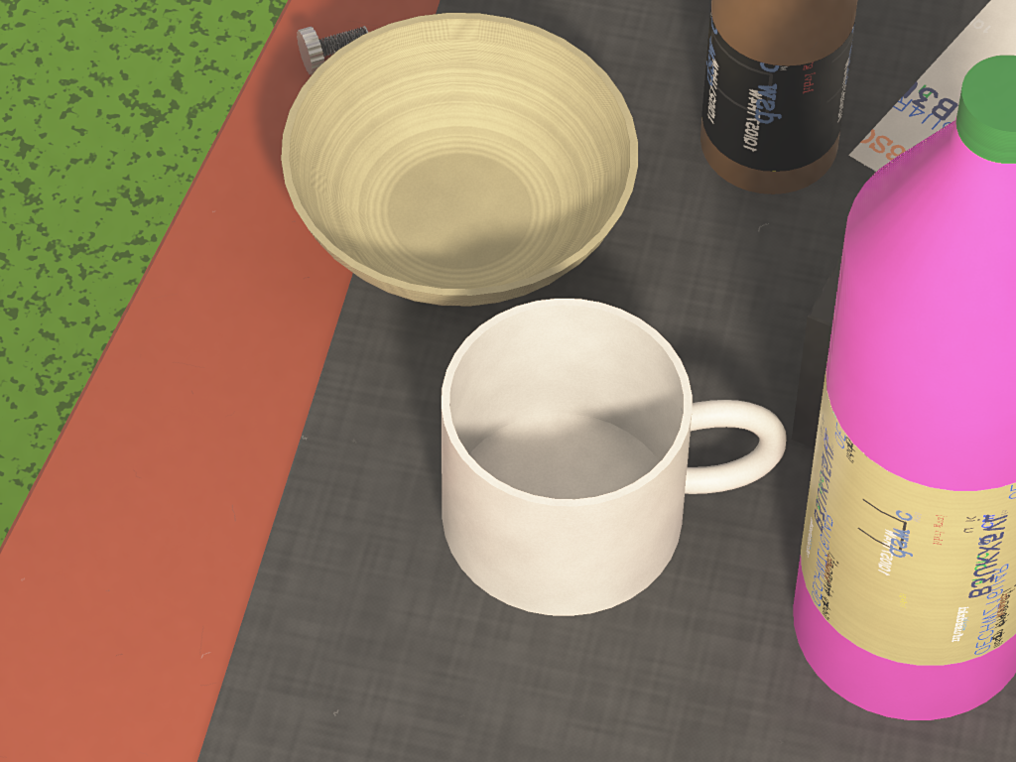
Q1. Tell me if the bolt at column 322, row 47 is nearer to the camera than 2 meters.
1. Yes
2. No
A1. 1

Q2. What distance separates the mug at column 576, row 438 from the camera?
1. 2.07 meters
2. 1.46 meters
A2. 2

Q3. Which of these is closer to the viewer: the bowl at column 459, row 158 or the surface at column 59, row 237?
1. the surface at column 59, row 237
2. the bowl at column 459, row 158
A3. 2

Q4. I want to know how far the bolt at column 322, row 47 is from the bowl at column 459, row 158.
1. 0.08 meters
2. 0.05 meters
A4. 1

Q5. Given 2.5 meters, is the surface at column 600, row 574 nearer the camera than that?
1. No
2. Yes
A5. 2

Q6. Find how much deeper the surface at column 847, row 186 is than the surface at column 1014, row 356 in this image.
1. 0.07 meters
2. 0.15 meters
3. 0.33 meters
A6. 3

